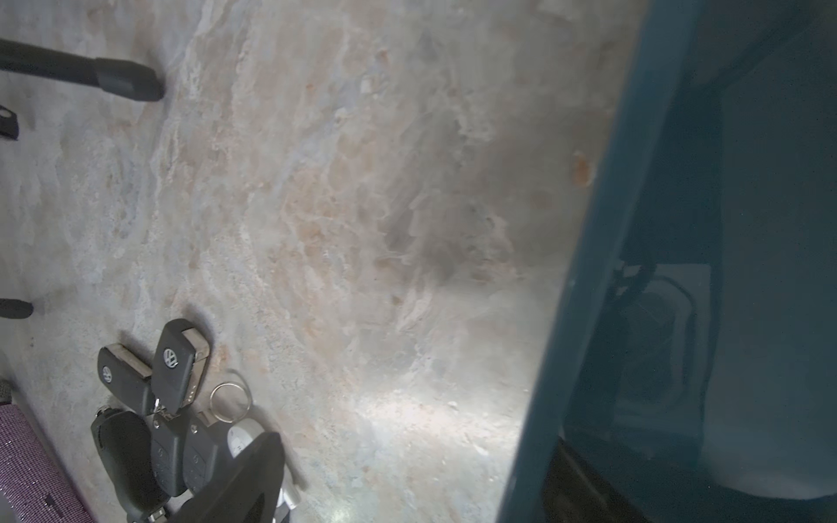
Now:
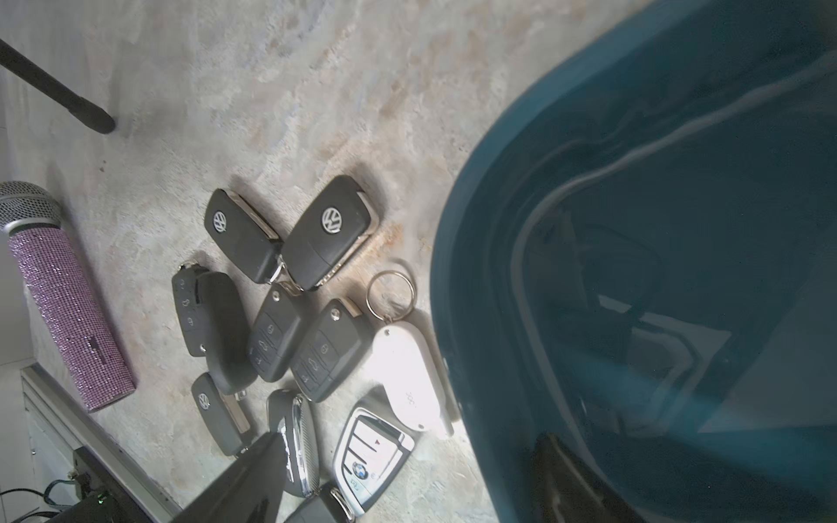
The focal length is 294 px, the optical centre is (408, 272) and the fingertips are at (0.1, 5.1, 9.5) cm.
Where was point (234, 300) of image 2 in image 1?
[140, 432]
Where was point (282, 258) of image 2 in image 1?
[154, 392]
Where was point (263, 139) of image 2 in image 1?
[129, 298]
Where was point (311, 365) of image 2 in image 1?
[192, 475]
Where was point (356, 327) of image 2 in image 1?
[209, 435]
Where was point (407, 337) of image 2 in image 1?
[244, 433]
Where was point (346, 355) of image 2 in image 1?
[211, 460]
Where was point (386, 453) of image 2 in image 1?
out of view
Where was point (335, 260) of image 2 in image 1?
[185, 386]
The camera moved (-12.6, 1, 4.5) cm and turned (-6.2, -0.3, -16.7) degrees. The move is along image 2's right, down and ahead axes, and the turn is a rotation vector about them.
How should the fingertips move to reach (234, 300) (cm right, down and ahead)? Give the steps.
In image 1: (140, 432)
Lens distortion: small
Corrected for the turn = (140, 432) rotated by (6.2, 0.3, 16.7) degrees = (124, 314)
Disparity in x = 124 - 234 = -110 px
Pixels from centre = 124 - 408 = -284 px
Depth = (focal length * move right - pixels from centre * move ahead) / disparity = (294 * (-12.6) - (-284) * 4.5) / (-110) = (-3704.4 - (-1278)) / (-110) = -2426.4 / (-110) = 22.1 cm
Right of the camera = (x - centre x) * depth / focal length = (234 - 408) * 22.1 / 294 = -13.1 cm
Down from the camera = (y - centre y) * depth / focal length = (300 - 272) * 22.1 / 294 = 2.1 cm
Offset = (right, down, depth) - fingertips = (-13.1, 2.1, 22.1) - (0.1, 5.1, 9.5) = (-13.2, -3.0, 12.6) cm
Would closing now pinch that exact spot? no
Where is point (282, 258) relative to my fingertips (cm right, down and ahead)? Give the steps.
In image 1: (154, 392)
Lens distortion: small
Corrected for the turn = (154, 392) rotated by (6.2, 0.3, 16.7) degrees = (144, 282)
Disparity in x = 144 - 282 = -138 px
Pixels from centre = 144 - 408 = -264 px
Depth = (focal length * move right - pixels from centre * move ahead) / disparity = (294 * (-12.6) - (-264) * 4.5) / (-138) = (-3704.4 - (-1188)) / (-138) = -2516.4 / (-138) = 18.2 cm
Right of the camera = (x - centre x) * depth / focal length = (282 - 408) * 18.2 / 294 = -7.8 cm
Down from the camera = (y - centre y) * depth / focal length = (258 - 272) * 18.2 / 294 = -0.9 cm
Offset = (right, down, depth) - fingertips = (-7.8, -0.9, 18.2) - (0.1, 5.1, 9.5) = (-7.9, -6.0, 8.7) cm
Would closing now pinch that exact spot? no
